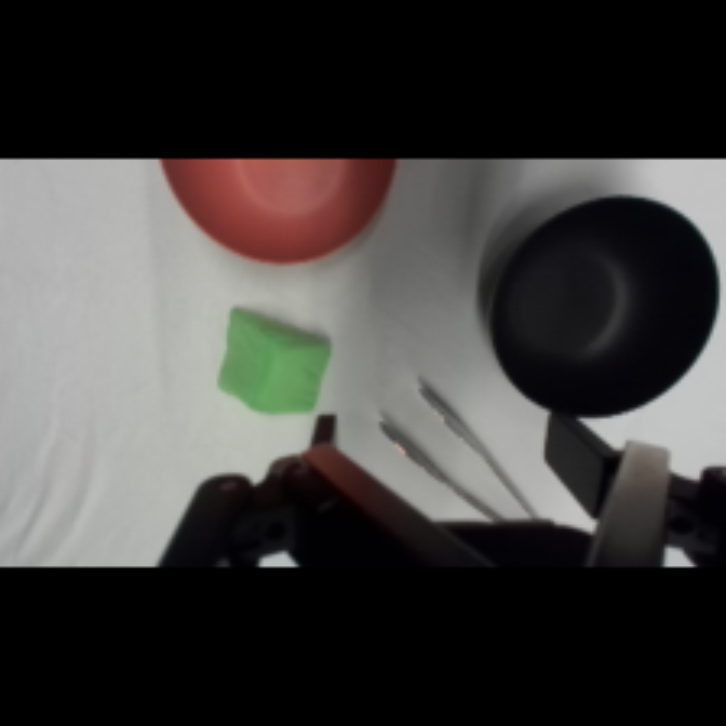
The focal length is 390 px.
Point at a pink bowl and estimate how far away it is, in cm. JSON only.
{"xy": [280, 202], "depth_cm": 33.9}
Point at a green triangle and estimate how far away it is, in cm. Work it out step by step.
Position in the image: (273, 361)
Edge pixels: (225, 351), (321, 380)
Span in the image = sqrt((321 - 225)**2 + (380 - 351)**2) = 100 px
True span ~ 9.4 cm
Distance = focal length * true span / span in the image = 390 * 9.4 / 100 = 36.7 cm
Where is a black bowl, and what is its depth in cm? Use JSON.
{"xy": [604, 306], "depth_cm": 36.6}
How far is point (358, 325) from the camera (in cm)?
38.0
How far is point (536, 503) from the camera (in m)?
0.431
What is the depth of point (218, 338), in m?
0.383
